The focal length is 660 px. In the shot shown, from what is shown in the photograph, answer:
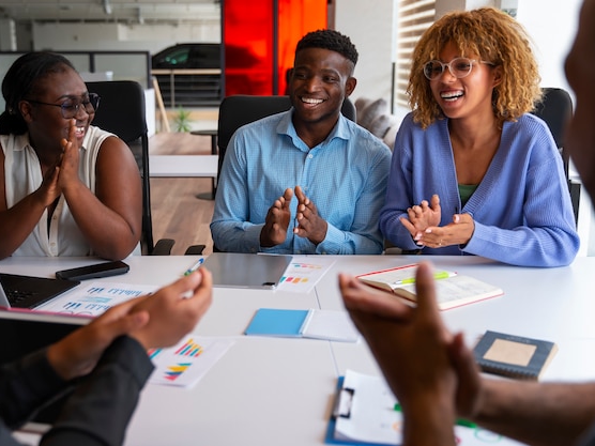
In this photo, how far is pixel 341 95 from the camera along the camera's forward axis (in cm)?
233

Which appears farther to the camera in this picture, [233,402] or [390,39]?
[390,39]

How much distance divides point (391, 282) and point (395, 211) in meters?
0.52

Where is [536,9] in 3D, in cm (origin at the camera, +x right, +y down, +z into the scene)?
(142, -127, 390)

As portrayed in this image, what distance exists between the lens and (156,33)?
78.2ft

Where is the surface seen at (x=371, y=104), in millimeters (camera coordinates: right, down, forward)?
(584, -932, 5189)

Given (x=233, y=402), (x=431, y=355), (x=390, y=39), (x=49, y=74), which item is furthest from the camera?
(x=390, y=39)

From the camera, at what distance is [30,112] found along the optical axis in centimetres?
204

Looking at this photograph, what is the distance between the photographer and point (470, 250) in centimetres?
192

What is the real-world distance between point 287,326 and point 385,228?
80 cm

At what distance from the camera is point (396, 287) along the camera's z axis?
1.70 meters

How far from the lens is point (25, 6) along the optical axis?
19718 mm

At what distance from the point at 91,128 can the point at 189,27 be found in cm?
2213

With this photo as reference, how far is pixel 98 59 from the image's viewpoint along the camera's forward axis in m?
10.5

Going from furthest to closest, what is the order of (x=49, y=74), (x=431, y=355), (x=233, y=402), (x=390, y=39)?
(x=390, y=39) > (x=49, y=74) > (x=233, y=402) > (x=431, y=355)

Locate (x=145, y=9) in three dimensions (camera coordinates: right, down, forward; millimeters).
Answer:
(-4715, -6620, 20524)

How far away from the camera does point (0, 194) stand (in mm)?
2071

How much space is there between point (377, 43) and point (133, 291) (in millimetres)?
5710

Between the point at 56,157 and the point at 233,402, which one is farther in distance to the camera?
the point at 56,157

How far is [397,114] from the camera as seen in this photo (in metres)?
7.23

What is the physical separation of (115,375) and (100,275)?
1.03 meters

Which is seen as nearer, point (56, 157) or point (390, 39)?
point (56, 157)

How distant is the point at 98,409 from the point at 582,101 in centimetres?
65
